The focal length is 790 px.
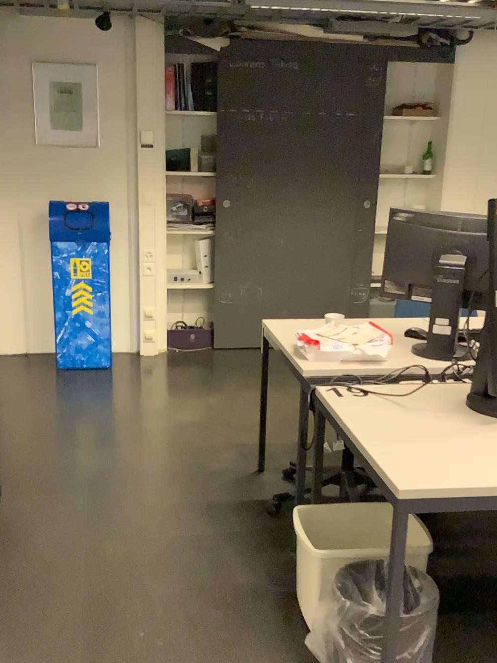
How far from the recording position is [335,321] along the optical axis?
337 cm

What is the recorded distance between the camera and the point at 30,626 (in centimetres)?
249

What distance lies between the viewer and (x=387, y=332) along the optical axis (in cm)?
319

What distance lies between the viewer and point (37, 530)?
312 centimetres

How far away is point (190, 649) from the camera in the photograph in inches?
94.8

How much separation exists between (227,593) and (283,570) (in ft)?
0.88

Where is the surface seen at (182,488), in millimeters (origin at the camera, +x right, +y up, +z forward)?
(-296, -709, 3545)

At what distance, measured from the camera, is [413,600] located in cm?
221

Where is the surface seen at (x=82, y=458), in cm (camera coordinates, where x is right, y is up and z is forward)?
(-81, -62, 385)

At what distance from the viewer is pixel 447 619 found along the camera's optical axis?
2.61 meters

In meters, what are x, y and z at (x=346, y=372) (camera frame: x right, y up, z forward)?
(0.34, -0.15, 2.78)

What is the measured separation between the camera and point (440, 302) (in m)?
3.14

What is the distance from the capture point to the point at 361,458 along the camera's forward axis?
2117 millimetres
